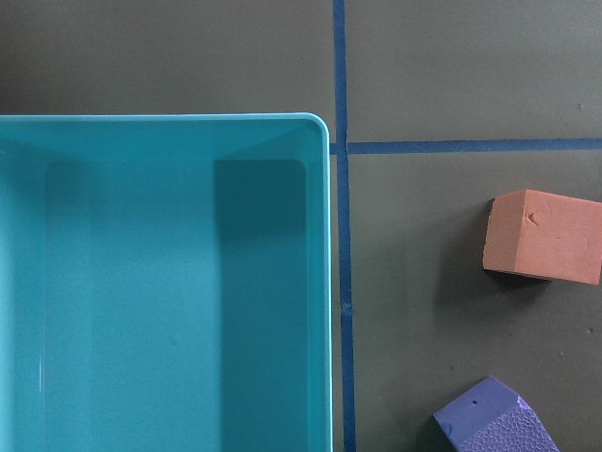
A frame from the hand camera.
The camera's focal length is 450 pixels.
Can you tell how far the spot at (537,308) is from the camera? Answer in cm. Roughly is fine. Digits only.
38
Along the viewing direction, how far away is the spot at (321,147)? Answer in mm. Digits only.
289
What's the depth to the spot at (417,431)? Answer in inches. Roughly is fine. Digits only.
15
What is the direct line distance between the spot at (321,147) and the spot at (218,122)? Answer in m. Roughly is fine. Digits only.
0.07
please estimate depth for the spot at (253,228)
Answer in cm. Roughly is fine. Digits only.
37
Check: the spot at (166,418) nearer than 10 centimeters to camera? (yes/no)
No
